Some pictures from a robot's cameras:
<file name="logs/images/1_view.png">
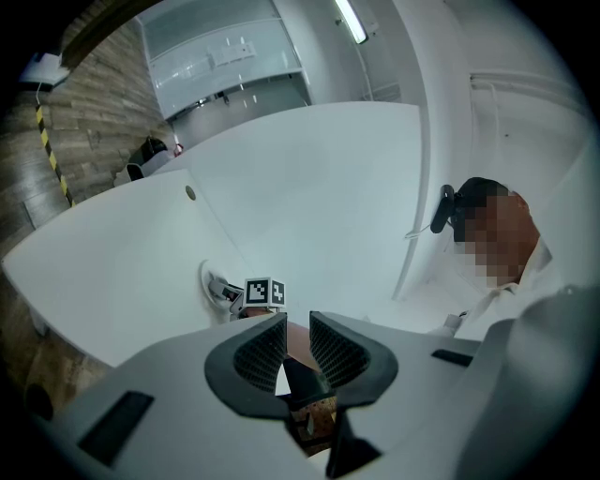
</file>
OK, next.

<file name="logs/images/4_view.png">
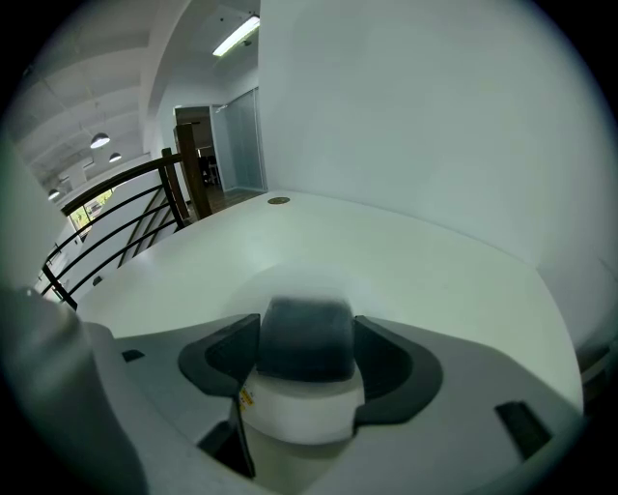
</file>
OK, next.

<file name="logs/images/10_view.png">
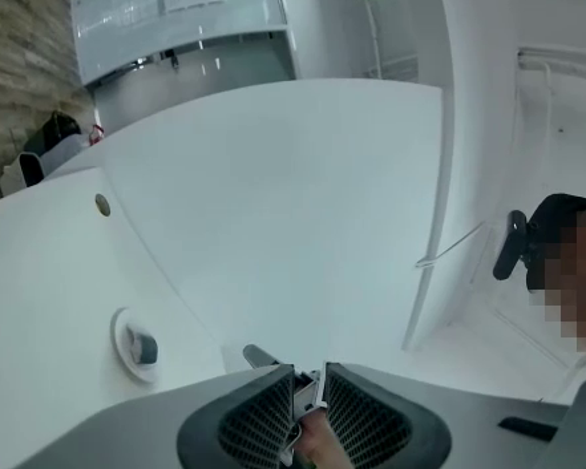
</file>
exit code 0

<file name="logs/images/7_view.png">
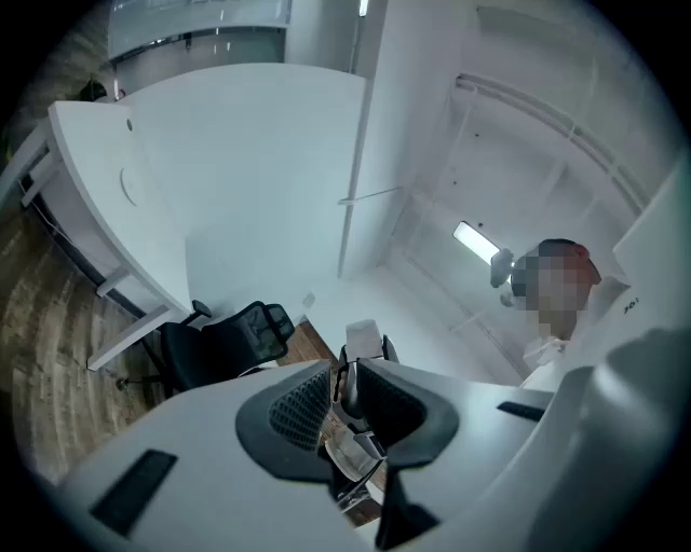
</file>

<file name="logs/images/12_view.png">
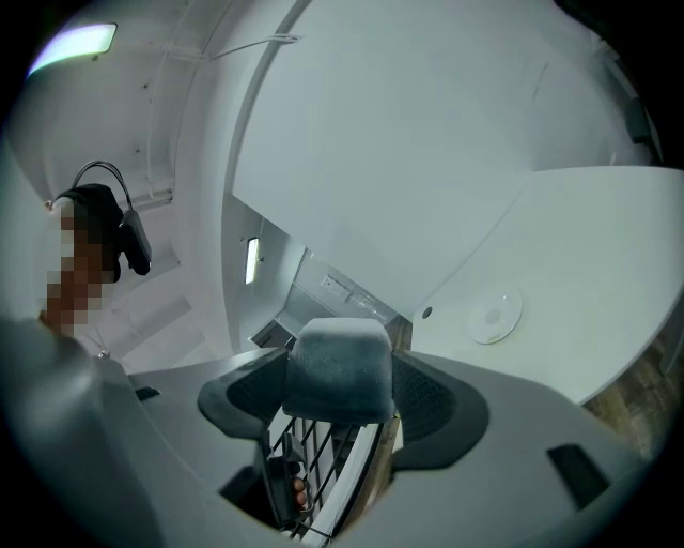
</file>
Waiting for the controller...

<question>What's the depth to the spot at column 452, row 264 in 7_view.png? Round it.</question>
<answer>~2.09 meters</answer>
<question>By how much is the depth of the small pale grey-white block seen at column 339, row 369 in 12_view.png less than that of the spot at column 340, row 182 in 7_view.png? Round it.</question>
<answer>1.23 meters</answer>
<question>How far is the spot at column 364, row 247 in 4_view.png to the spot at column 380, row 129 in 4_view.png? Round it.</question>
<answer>~0.27 meters</answer>
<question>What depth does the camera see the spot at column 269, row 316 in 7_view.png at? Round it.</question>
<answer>~1.34 meters</answer>
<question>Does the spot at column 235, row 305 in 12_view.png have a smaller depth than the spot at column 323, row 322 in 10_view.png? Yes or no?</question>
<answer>No</answer>
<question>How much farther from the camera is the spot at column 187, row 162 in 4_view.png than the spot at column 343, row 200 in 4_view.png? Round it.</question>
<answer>~0.82 meters</answer>
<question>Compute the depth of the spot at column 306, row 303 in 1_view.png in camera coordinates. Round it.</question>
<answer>~1.13 meters</answer>
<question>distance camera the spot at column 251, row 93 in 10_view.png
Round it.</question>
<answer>~0.54 meters</answer>
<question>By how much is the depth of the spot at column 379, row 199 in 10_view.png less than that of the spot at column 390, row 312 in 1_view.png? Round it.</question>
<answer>0.96 meters</answer>
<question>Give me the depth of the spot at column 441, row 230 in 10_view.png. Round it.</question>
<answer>~1.09 meters</answer>
